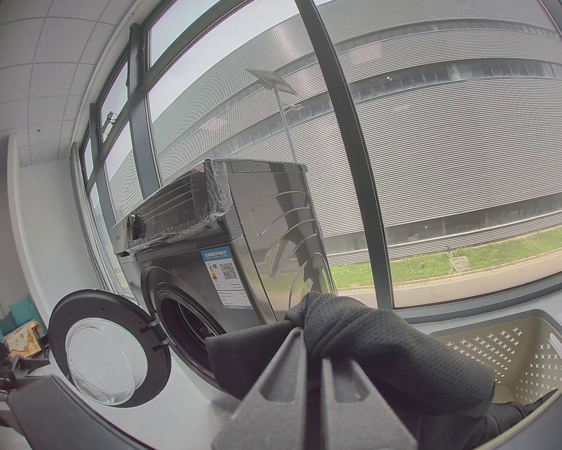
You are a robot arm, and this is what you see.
**Question:** Less than 47 centimetres from the camera: is that where the surface at (356, 217) is?
**Answer:** No

**Question:** Seen from the camera, which is farther off, the surface at (197, 80) or the surface at (318, 163)?
**Answer:** The surface at (197, 80)

**Question:** Camera distance of the surface at (159, 129)? (Unit: centimeters) Round it.
**Answer:** 136 centimetres

**Question:** Does the camera see the surface at (227, 226) from a shorter distance than the surface at (166, 152)?
**Answer:** Yes

**Question:** Roughly how far is the surface at (197, 80) from the surface at (159, 129) in the actual scene? (Unit: centimeters) Round it.
**Answer:** 56 centimetres

**Question:** What's the z-distance of the surface at (472, 170) from the camera? (Unit: centimeters) Round it.
**Answer:** 53 centimetres

**Question:** I'd like to know the distance between the surface at (472, 170) and the surface at (318, 163). (Unit: centimeters) Round it.
**Answer:** 68 centimetres

